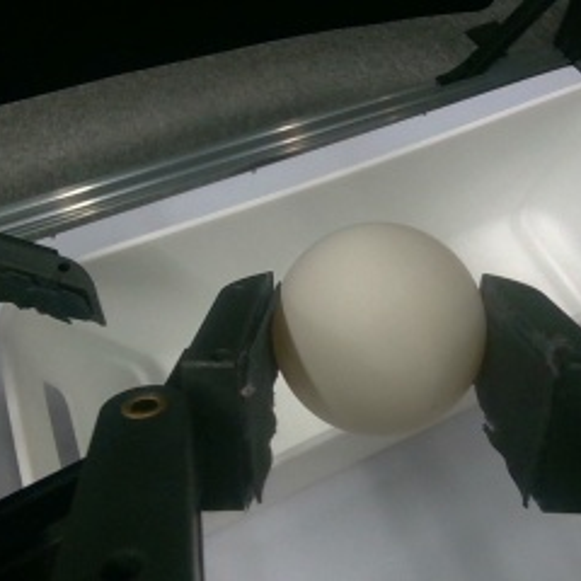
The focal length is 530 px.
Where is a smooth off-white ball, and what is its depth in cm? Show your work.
Location: (378, 315)
Endpoints: (274, 328), (485, 328)
Size in pixels = 485 - 274 = 211 px
Real size ≈ 3.8 cm
Distance = focal length · real size / size in pixels = 530 · 3.8 / 211 = 9.5 cm
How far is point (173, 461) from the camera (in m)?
0.062
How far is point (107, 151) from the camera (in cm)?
117.7
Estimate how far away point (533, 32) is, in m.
1.356
